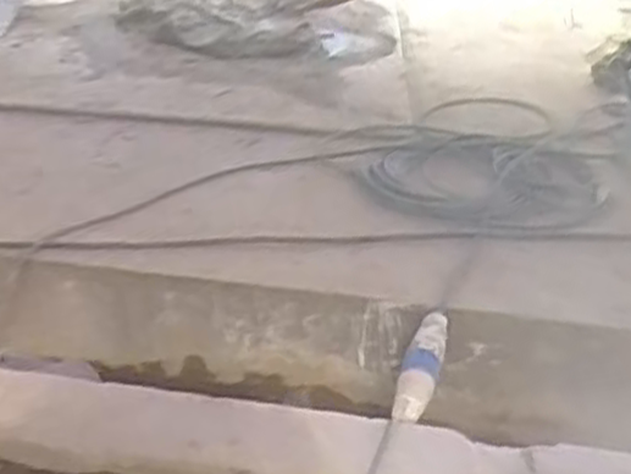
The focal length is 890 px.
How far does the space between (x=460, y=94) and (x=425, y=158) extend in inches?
20.31

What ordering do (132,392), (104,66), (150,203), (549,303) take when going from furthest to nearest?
1. (104,66)
2. (150,203)
3. (549,303)
4. (132,392)

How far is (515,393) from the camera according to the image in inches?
54.26

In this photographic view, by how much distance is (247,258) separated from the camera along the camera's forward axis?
1.452 meters

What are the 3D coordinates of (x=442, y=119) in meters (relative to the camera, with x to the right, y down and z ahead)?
(0.288, -0.267, 2.021)

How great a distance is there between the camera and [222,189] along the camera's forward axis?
1.654 m

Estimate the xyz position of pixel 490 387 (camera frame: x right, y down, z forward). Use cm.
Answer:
(27.0, 23.3, 137.8)

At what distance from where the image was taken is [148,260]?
1398 mm

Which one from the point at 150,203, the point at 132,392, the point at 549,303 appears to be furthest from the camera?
the point at 150,203

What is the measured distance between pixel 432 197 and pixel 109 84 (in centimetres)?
92.3

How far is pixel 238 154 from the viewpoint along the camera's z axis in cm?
175.3

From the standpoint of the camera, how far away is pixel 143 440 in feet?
3.296

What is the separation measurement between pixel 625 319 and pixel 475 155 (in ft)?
1.630

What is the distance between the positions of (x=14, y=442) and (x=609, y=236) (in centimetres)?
104.1

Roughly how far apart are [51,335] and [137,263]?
206 millimetres

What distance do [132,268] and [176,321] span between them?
0.108m

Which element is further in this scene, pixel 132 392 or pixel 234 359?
pixel 234 359

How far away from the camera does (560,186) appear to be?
167.2cm

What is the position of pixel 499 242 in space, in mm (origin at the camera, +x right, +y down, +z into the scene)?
(315, 9, 1523)

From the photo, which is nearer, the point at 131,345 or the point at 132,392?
the point at 132,392

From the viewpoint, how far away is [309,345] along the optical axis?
1.408 meters

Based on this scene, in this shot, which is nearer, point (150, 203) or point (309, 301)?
point (309, 301)

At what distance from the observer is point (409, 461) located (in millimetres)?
1001
